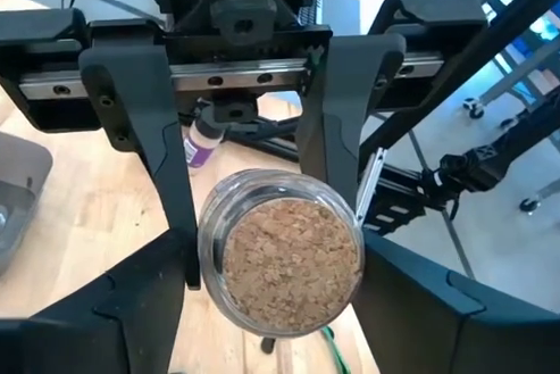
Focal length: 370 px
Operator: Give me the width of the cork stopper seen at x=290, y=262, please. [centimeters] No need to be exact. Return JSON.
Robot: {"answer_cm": 3}
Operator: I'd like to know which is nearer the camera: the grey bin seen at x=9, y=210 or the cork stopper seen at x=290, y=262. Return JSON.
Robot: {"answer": "cork stopper"}
